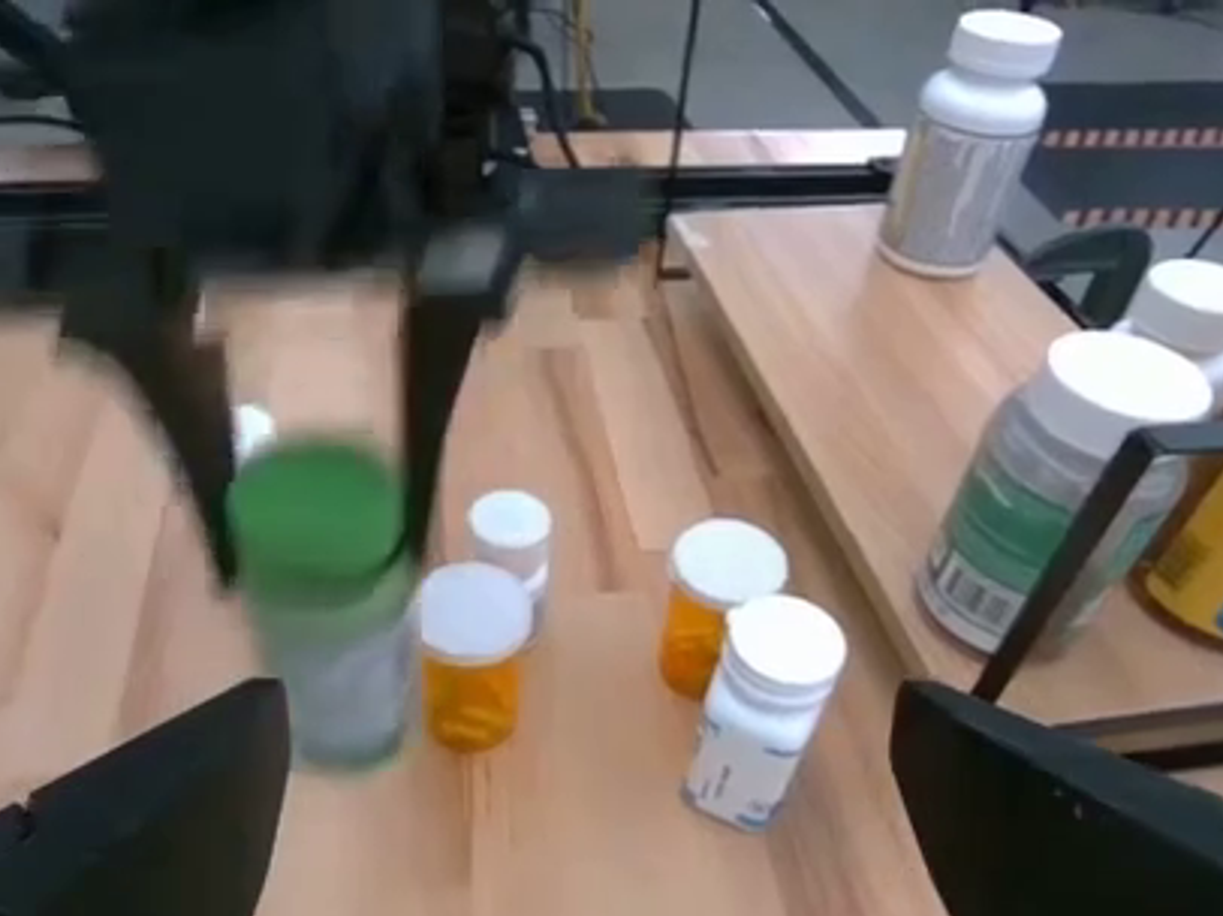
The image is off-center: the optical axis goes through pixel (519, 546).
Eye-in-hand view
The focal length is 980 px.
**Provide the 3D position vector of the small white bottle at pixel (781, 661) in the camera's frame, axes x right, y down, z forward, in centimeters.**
(8.9, 3.7, 32.4)

